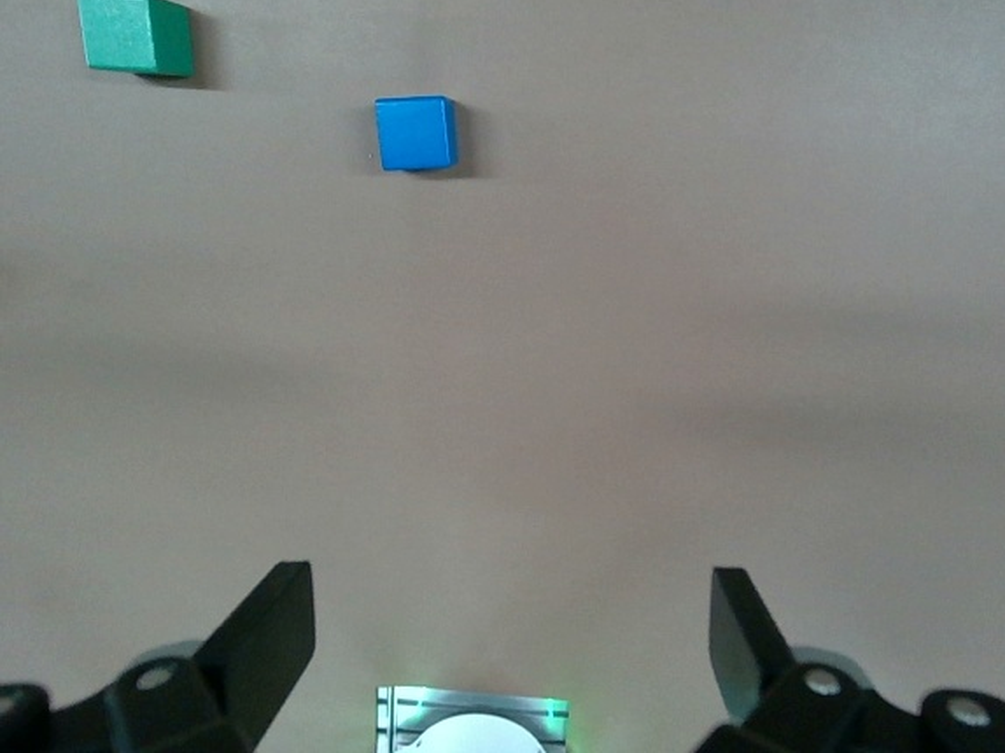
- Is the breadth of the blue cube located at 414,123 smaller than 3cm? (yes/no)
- No
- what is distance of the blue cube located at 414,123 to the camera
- Approx. 48.1cm
